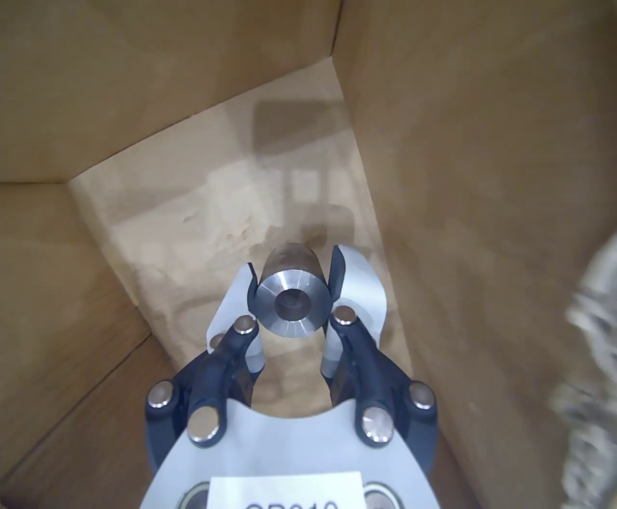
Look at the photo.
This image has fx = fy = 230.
(1) Taking 9 cm as the threshold, is the spot at (x=59, y=381) beyond it from the camera?
Solution: yes
(2) distance camera the spot at (x=74, y=148)
[cm] Digits only.
Solution: 13.4
(3) Give the depth of the spot at (x=80, y=279) relative to the camera. [cm] Digits only.
Solution: 16.6
(4) Taking 13 cm as the threshold, is the spot at (x=221, y=396) beyond it from the camera?
Solution: no
(5) Judge whether the spot at (x=175, y=277) lies more than 34 cm away from the camera.
Solution: no
